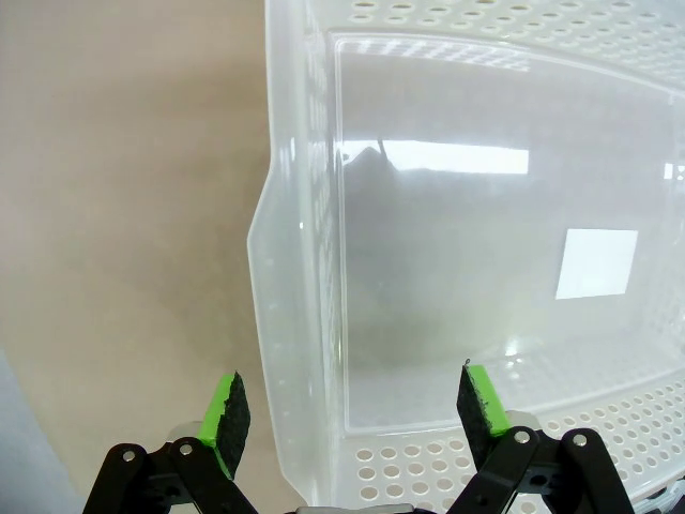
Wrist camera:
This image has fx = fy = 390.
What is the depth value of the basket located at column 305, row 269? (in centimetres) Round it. 8 cm
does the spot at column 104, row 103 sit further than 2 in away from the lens yes
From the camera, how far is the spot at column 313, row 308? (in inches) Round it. 3 in
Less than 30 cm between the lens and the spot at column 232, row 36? yes
